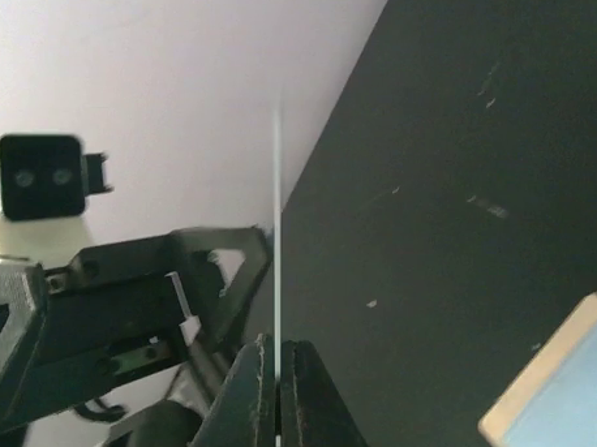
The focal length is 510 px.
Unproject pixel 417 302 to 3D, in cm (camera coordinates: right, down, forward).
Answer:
(9.4, 6.3, 41.7)

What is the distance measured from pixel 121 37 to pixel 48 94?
4.53 inches

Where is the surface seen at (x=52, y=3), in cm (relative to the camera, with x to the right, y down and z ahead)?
(-29.4, -26.4, 57.4)

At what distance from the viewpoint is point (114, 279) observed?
0.775 ft

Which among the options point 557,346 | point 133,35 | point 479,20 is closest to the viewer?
point 557,346

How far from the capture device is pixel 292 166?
0.743 meters

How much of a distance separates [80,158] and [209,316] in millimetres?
101

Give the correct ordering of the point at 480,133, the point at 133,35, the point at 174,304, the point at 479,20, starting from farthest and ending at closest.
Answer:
the point at 133,35, the point at 479,20, the point at 480,133, the point at 174,304

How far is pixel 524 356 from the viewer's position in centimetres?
32.7

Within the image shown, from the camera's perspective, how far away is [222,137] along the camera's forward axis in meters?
0.693

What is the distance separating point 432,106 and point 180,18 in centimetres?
34.7

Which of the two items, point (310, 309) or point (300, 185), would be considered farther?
point (300, 185)

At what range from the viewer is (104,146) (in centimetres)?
63.1

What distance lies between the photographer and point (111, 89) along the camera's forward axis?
62.2cm

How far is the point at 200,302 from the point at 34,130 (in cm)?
46.2

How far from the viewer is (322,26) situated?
2.368 ft

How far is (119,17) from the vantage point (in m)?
0.609

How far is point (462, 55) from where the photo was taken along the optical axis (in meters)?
0.503

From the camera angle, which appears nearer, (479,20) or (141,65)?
(479,20)

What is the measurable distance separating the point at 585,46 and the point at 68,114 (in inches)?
21.47

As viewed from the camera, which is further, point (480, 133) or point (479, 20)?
point (479, 20)

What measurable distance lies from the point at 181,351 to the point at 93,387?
5.0cm

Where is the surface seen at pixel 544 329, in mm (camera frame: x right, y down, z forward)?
(149, 64, 323)
